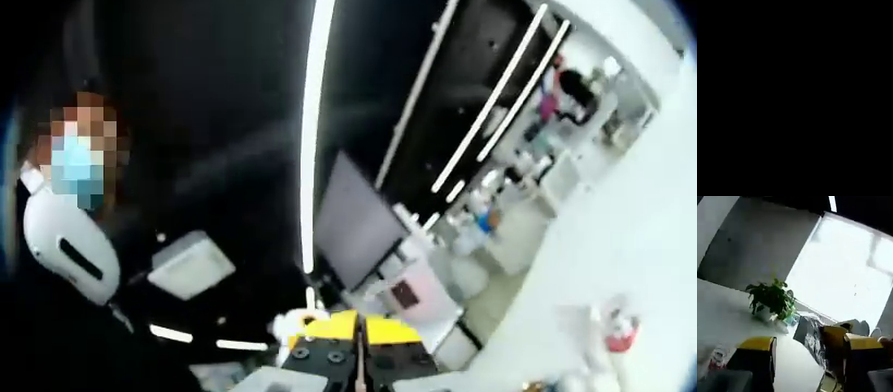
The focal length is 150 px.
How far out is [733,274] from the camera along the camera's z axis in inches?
120.76

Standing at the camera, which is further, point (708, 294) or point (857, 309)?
point (857, 309)

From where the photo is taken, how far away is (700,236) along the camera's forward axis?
2401 millimetres

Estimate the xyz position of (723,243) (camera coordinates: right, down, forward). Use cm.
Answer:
(-176.0, -113.7, 325.7)

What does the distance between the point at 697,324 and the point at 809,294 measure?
2191mm

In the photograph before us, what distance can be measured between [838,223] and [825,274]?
1066 mm

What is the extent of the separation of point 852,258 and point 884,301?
3.113ft

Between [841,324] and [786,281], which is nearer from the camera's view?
[841,324]

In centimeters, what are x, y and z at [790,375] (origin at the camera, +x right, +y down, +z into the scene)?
(-3.1, 36.7, 60.6)

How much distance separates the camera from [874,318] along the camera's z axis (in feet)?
7.406

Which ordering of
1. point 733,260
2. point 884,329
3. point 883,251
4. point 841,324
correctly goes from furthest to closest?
1. point 733,260
2. point 883,251
3. point 884,329
4. point 841,324

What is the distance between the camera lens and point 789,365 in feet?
2.295

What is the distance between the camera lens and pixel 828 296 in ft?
8.363

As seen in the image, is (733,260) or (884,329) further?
(733,260)

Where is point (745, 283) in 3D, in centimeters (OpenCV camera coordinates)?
(-100.6, -19.2, 296.4)

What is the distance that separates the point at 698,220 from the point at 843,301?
3.033 m

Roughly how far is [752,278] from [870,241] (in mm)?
2375

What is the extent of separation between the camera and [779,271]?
9.231ft

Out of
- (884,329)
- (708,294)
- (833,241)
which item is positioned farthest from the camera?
(833,241)

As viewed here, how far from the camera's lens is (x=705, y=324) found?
0.615 m

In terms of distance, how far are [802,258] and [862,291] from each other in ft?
4.087

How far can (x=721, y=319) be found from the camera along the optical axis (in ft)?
2.544

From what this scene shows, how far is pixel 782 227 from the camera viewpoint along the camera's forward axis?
115.42 inches
